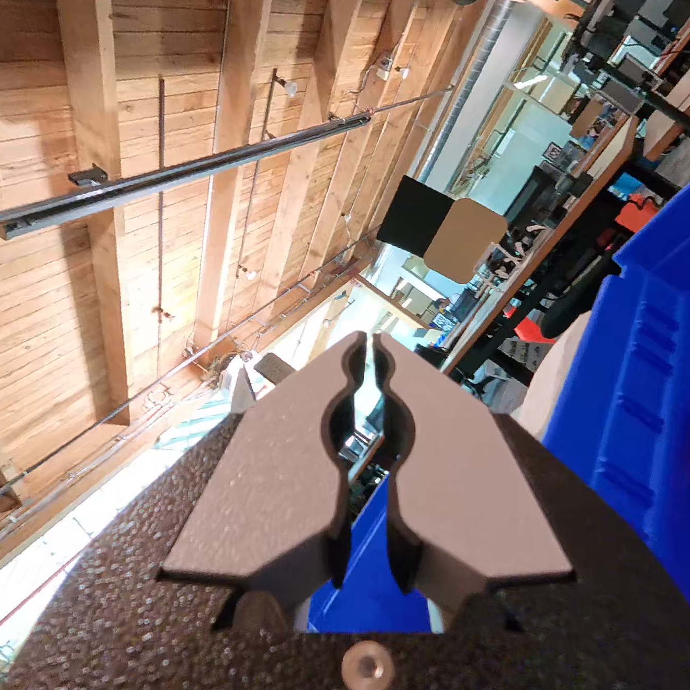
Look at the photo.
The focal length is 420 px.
Prompt: If you measured from the camera, would the point at (211, 288) or the point at (448, 201) be closer?
Response: The point at (448, 201)

Prompt: Work out how far the point at (490, 370) is from the camera's viewpoint. (in centimeters) Roughly is fine. Spell it out.
Response: Two hundred eighty-nine centimetres

Prompt: Estimate how far from the lens the point at (534, 249) is. (in centimeters) Roughly is fine. Spell it out.
Response: One hundred seventy-seven centimetres

Prompt: What distance separates the point at (576, 232) from the camera (centimeters)? Roughly is fine. Spell it out.
Response: One hundred fifty centimetres

Prompt: how far between the point at (576, 232) and the point at (534, 249)
(in centimeters) Roughly is fine. Spell it out.
Response: Twenty-seven centimetres

Prompt: How far off is the point at (210, 294) from whoever took this picture (centimeters)? Roughly is fine. Spell it out.
Response: Five hundred eleven centimetres

Prompt: How far back from the lens is the point at (547, 185) (centimeters)? Roughly is fine. Spell it out.
Response: Two hundred eleven centimetres

Prompt: If you measured straight from the point at (211, 288) to the point at (547, 185) with a ruler, what would you get (centimeters)? Roughly is fine. Spell it out.
Response: Three hundred eighty-eight centimetres

